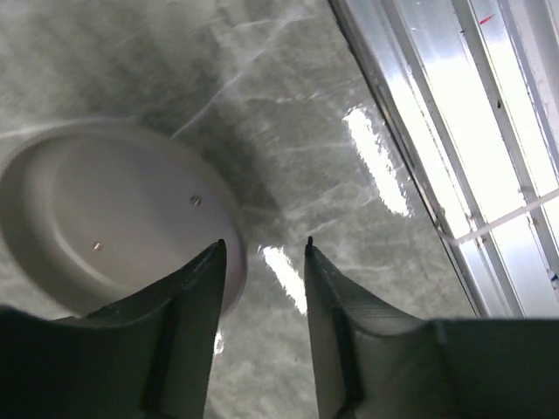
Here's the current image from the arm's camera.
* **the point at (x=109, y=308) ↔ the grey lid @ (x=105, y=218) distance:** 4.5 inches
* **depth difference (the point at (x=273, y=367) farther than the point at (x=364, y=92)):** 1.7 inches
* **camera range to the grey lid @ (x=105, y=218):** 7.0 inches
* **the point at (x=273, y=367) to the point at (x=200, y=213) dist:** 4.2 inches
* **distance the point at (x=465, y=202) to the point at (x=48, y=144):** 8.4 inches
* **the point at (x=48, y=144) range from camera:** 6.5 inches
